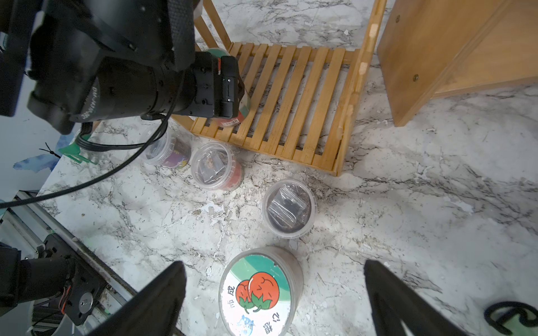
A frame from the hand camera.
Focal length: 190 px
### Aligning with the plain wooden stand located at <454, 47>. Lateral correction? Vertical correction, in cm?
Right by 16.7 cm, then up by 10.3 cm.

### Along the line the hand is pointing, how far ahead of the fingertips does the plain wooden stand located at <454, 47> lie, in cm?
13.8 cm.

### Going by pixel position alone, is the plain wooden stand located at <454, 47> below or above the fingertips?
Above.

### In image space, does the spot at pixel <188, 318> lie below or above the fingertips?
Below.

